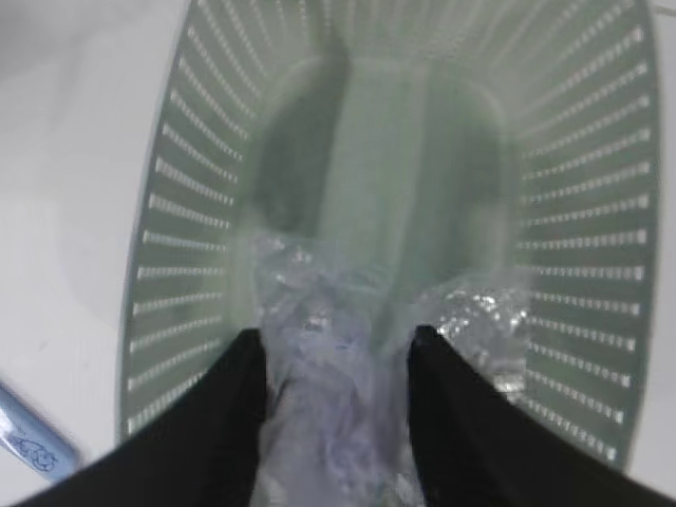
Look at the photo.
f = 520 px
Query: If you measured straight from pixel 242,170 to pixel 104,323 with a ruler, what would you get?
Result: ~96 millimetres.
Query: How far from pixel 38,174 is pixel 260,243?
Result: ~110 millimetres.
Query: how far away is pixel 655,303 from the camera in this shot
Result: ~249 millimetres.
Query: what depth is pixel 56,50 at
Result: ~254 millimetres.
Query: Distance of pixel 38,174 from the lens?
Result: ~247 millimetres.
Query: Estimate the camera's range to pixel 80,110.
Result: ~251 millimetres.
